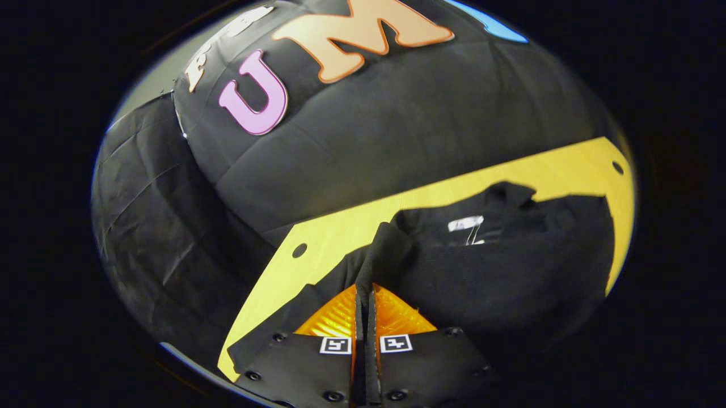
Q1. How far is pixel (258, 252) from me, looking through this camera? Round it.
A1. 75cm

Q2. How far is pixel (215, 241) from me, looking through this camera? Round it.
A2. 58cm

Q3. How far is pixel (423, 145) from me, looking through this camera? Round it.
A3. 38cm

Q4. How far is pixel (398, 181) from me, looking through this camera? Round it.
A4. 48cm

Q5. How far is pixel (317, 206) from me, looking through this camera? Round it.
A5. 62cm

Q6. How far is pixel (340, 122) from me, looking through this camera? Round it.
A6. 39cm

